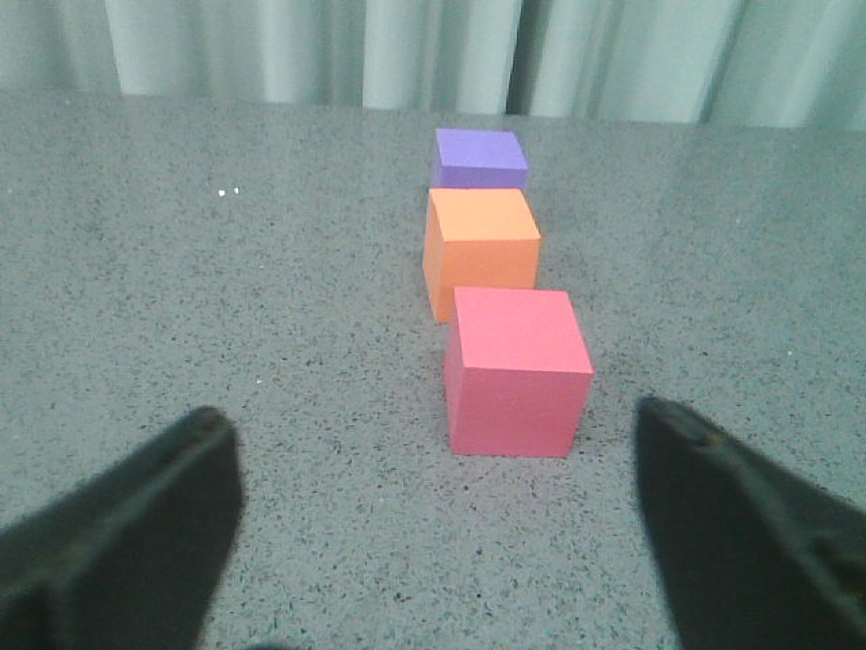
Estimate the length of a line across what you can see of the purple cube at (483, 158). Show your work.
Actual size: about 6.3 cm
Edges: (436, 158), (524, 159)
Size in the image = sqrt((524 - 436)^2 + (159 - 158)^2) = 88 px
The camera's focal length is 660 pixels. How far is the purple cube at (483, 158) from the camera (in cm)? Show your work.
Distance = focal length * actual size / size in the image = 660 * 6.3 / 88 = 47.2 cm
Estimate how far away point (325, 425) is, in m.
0.340
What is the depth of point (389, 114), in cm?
66.1
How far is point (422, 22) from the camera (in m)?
0.637
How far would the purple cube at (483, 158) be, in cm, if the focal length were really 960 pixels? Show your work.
Distance = focal length * actual size / size in the image = 960 * 6.3 / 88 = 68.7 cm
